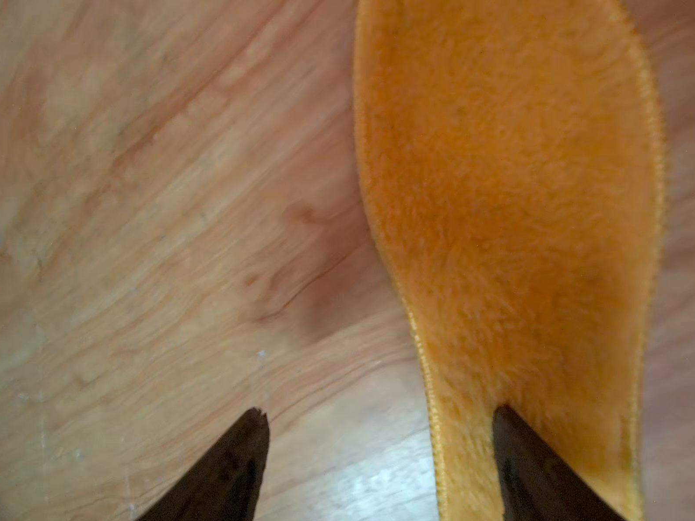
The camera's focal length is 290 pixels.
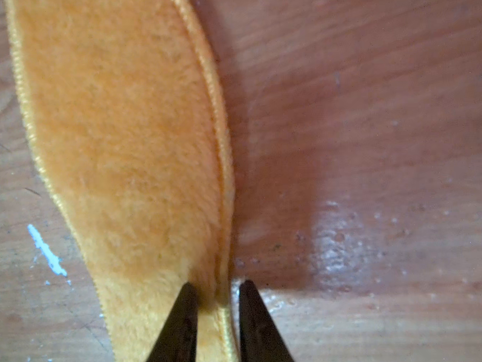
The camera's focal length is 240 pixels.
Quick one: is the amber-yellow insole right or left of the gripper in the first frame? right
